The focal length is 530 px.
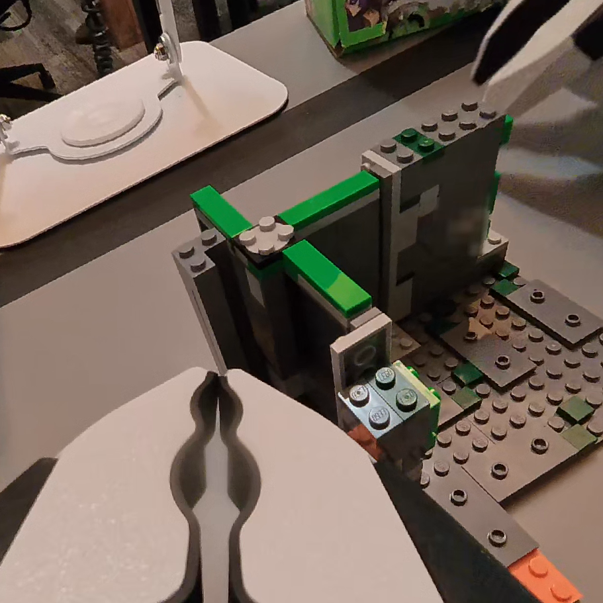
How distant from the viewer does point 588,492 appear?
0.576ft

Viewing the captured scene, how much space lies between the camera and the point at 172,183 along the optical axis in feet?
1.12

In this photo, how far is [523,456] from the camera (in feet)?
0.60

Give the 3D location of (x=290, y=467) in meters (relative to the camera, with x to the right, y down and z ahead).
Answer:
(-0.002, 0.030, 0.090)

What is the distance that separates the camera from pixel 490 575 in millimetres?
73

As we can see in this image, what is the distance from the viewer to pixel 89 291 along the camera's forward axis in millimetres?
278

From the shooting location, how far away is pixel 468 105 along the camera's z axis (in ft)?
0.66

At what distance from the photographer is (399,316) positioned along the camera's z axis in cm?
23.0

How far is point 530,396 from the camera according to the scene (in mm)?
202

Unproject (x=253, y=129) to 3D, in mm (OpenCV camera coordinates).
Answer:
(-35, -105, 373)

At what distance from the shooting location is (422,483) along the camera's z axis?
6.98 inches

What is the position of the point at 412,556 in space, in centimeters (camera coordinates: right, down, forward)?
(1.6, 3.7, 7.4)
